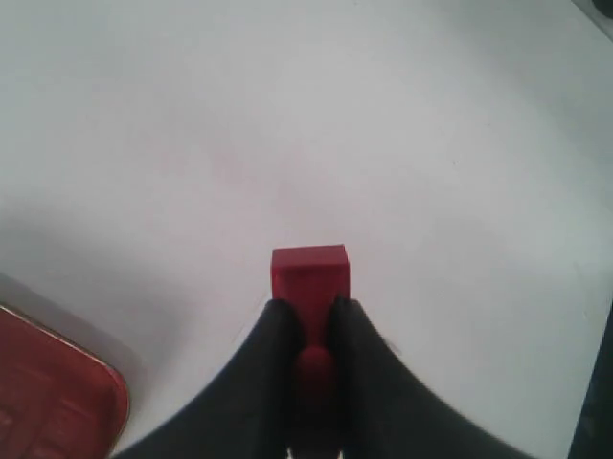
Estimate the camera's range to the spot at pixel (361, 211). Report lengths in centimetres.
35.6 cm
In terms of distance to the camera, which is greater: the spot at pixel (435, 267) or the spot at pixel (601, 120)?
the spot at pixel (601, 120)
What's the depth of the spot at pixel (71, 324) in this frame (centimetres)?
26.5 cm
How far off is the spot at pixel (414, 57) from the spot at pixel (108, 168) (centimetres)?
27.7 cm
Could you tell me how far apart the spot at pixel (71, 324) and the spot at pixel (361, 211) really are (centimetres)?
20.5 cm
Depth estimate for the spot at pixel (414, 57), please. Report lengths in centimetres.
42.4 cm
Estimate depth: the spot at pixel (56, 88). Report lengths in centimetres.
30.2 cm
